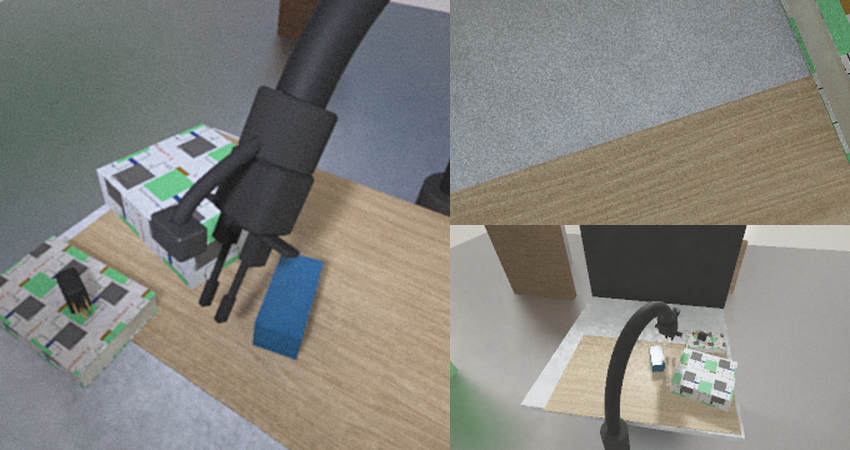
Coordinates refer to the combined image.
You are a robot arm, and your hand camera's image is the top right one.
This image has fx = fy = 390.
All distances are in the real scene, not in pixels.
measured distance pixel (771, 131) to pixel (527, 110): 12 centimetres
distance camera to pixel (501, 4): 20 centimetres
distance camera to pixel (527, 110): 19 centimetres
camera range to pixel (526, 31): 20 centimetres
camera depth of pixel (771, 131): 18 centimetres
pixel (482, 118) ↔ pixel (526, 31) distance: 5 centimetres
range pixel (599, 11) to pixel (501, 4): 5 centimetres
